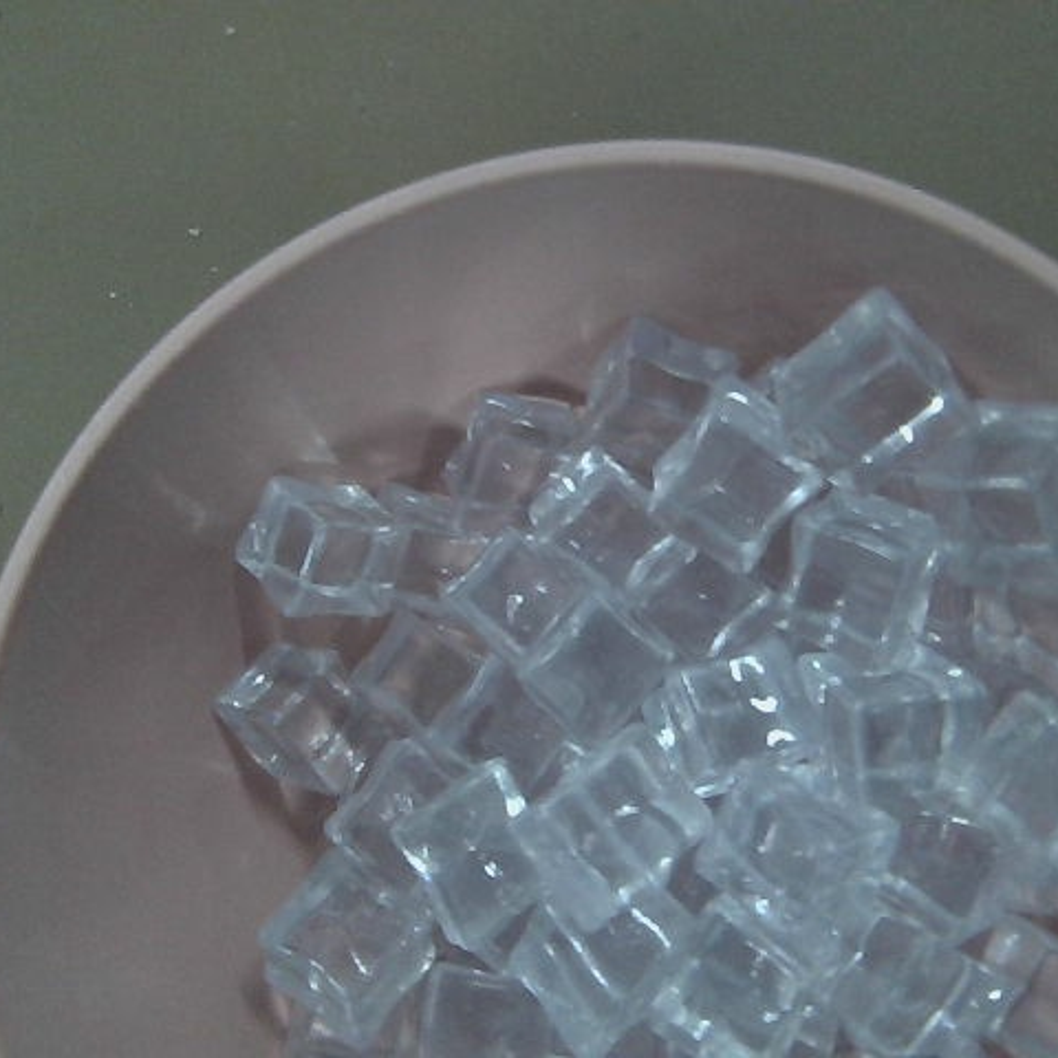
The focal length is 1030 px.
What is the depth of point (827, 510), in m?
0.180
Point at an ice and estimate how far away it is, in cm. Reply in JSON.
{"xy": [730, 479], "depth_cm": 18.1}
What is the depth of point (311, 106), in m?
0.246
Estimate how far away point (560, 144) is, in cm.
24.4
